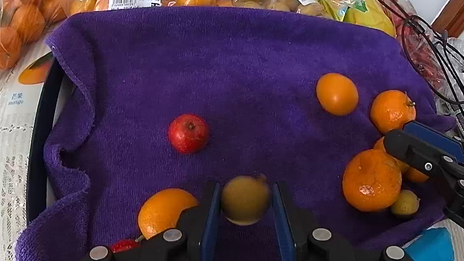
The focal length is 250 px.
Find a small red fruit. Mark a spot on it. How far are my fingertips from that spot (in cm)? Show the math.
Where the fingertips would meet: at (245, 189), depth ≈ 13.1 cm
Small red fruit: at (188, 133), depth ≈ 13.7 cm
Forward = object depth - fingertip depth = 13.7 - 13.1 = 0.6 cm
Right of the fingertips ≈ -3.2 cm
Down from the fingertips ≈ -3.0 cm
Straight-line distance = √(forward² + right² + down²) = √(0.6² + (-3.2)² + (-3.0)²) = 4.4 cm
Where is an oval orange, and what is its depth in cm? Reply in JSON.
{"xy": [337, 93], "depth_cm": 18.0}
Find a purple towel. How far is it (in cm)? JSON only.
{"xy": [234, 73], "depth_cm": 19.2}
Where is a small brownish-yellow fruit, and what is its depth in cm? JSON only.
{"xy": [245, 199], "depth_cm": 10.4}
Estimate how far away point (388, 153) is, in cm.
14.2
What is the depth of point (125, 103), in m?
0.154
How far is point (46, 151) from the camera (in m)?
0.100
